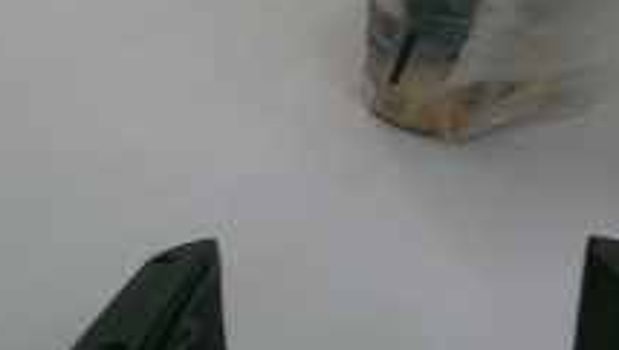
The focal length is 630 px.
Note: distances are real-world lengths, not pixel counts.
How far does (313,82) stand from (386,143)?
5.7 cm

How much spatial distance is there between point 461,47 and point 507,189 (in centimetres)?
5.8

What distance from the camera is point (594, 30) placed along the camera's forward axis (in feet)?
0.761

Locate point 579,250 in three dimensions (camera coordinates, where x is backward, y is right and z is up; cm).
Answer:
(-22.3, 9.9, -2.7)

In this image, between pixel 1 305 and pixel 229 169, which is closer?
pixel 1 305

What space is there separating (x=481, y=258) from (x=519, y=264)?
0.013 meters

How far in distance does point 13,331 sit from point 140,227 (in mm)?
53

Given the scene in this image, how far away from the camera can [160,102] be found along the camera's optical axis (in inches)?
10.88

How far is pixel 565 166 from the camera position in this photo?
0.877 feet

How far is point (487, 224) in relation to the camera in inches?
9.05

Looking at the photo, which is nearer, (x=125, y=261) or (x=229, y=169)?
(x=125, y=261)

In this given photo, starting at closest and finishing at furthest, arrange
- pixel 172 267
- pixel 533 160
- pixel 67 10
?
pixel 172 267, pixel 533 160, pixel 67 10

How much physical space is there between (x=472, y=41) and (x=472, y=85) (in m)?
0.024

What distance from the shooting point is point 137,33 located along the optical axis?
0.326 meters

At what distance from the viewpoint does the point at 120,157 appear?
0.242 metres

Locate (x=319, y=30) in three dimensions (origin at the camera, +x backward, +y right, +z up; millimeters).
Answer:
(-351, 6, 77)

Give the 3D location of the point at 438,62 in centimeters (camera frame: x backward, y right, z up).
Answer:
(-25.0, 5.1, 4.4)

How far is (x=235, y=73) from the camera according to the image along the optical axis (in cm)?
30.3

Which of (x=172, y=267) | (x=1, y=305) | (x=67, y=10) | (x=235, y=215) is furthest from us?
(x=67, y=10)

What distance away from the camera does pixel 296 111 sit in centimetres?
28.1

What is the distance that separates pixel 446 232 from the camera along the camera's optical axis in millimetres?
223

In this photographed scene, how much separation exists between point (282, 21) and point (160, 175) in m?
0.151

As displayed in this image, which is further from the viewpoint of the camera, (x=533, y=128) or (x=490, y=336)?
(x=533, y=128)
